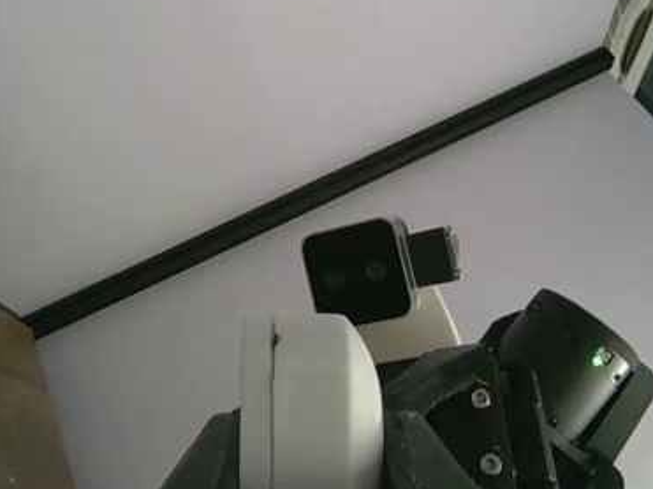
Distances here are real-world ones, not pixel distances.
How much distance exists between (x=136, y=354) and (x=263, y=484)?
0.90 meters

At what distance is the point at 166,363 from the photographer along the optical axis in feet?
3.03

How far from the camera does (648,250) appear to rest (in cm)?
92.9

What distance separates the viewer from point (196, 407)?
0.89 meters

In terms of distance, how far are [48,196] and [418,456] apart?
0.77 metres

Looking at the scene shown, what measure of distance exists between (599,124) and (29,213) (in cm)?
79.8

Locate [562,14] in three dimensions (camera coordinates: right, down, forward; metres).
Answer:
(0.327, -0.319, 0.944)

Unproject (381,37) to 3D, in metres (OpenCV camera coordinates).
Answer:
(0.065, -0.246, 0.809)

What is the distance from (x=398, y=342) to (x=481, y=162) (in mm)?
766

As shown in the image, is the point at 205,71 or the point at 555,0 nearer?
the point at 205,71

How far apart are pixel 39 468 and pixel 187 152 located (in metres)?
0.39

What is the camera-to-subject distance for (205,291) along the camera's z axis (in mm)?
967

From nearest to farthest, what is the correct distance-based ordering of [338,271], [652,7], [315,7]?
[338,271], [315,7], [652,7]

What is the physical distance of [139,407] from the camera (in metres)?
0.90

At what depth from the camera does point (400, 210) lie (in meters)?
0.99

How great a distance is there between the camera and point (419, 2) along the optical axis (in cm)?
79.0

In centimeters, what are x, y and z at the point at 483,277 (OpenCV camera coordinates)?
(21.0, 4.3, 93.6)

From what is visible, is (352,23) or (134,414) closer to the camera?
(352,23)

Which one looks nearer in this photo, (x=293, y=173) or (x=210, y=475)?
(x=210, y=475)

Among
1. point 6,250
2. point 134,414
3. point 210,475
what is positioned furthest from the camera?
point 134,414

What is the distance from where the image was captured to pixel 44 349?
94.6 cm

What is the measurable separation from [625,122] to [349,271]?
34.48 inches

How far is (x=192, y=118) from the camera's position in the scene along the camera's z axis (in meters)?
0.78
